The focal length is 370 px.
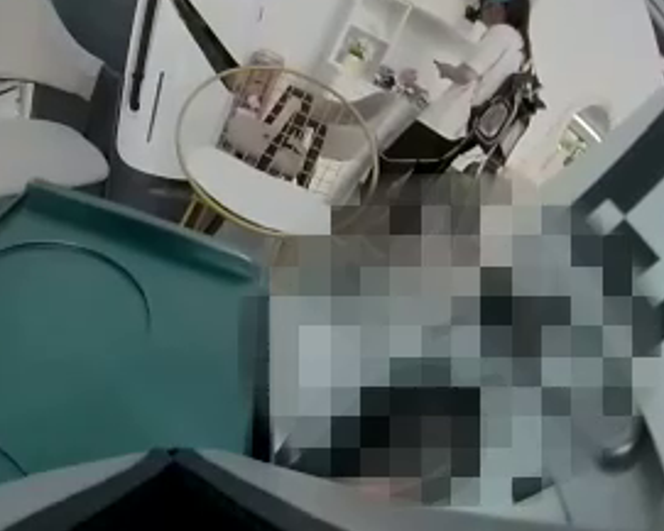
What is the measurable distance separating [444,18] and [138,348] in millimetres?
2577

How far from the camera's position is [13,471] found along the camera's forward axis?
0.068 metres

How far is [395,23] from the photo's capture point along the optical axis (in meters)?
2.075

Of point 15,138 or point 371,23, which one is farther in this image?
point 371,23

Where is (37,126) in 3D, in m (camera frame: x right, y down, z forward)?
(-0.720, -0.384, 0.710)

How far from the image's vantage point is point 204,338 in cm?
14.9

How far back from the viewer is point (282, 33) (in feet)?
7.006

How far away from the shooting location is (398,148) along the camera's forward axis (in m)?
1.811

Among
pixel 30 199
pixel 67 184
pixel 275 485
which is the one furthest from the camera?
pixel 67 184

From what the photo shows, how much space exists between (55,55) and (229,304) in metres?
0.993

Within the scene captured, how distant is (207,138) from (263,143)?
229 millimetres

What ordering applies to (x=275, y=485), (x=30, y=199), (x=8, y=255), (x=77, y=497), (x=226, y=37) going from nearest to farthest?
(x=77, y=497)
(x=275, y=485)
(x=8, y=255)
(x=30, y=199)
(x=226, y=37)

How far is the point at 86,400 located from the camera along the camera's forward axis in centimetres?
9.8

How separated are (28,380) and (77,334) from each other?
0.028 meters

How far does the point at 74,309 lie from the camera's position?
0.121 meters

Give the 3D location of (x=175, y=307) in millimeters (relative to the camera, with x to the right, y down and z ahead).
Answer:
(-68, 19, 154)

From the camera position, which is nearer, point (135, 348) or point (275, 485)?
point (275, 485)

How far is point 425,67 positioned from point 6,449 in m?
2.587

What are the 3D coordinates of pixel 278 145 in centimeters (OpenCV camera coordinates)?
(-16.7, -41.3, 125.0)

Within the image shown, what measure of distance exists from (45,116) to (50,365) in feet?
4.230

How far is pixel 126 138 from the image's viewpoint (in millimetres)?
1052

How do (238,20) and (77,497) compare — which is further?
(238,20)

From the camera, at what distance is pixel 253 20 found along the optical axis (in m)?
1.115
